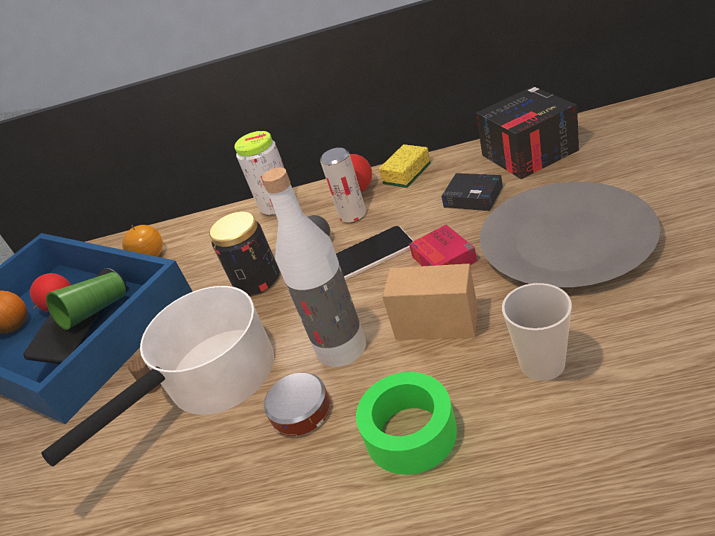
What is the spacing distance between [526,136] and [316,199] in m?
0.42

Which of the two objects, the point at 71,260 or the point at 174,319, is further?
the point at 71,260

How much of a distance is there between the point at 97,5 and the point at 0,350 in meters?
3.74

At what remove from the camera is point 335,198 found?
114.1 cm

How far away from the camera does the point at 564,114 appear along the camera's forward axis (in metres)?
1.11

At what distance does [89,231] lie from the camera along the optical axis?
166.5 cm

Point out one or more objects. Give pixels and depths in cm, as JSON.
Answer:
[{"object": "jar", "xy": [244, 252], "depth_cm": 101.8}, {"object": "phone", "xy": [373, 251], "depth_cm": 107.3}]

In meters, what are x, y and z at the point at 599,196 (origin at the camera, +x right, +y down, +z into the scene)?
(0.393, -0.117, 1.023)

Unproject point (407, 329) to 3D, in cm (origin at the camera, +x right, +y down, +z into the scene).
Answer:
(7.0, 8.7, 89.2)

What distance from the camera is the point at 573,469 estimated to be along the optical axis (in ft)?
2.27

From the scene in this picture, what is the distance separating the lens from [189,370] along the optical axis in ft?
2.72

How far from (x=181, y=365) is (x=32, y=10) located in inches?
171.40

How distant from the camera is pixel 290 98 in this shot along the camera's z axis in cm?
147.8

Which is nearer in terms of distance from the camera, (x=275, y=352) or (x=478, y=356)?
(x=478, y=356)

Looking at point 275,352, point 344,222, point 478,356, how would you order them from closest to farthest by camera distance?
point 478,356, point 275,352, point 344,222

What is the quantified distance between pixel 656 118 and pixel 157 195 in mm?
1158

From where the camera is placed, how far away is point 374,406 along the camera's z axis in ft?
2.53

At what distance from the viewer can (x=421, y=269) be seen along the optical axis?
882 mm
